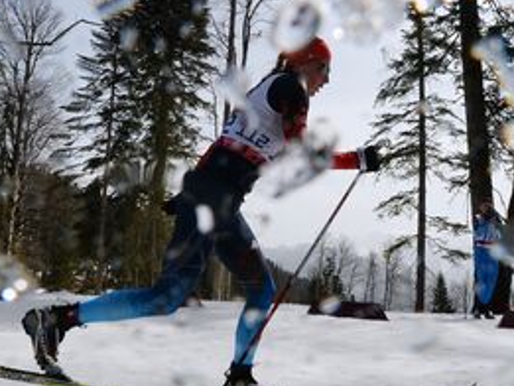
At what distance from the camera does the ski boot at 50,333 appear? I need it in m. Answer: 3.52m from the camera.
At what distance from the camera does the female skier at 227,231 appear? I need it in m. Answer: The camera is 3.56m from the female skier at 227,231.
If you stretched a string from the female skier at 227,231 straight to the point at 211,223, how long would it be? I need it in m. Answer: 0.12m or so.
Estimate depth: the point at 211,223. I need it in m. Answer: 3.48m or so.
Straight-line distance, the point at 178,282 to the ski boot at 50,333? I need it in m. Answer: Best guess: 0.64m.
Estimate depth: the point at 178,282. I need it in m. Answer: The point at 178,282 sits about 3.45m away.
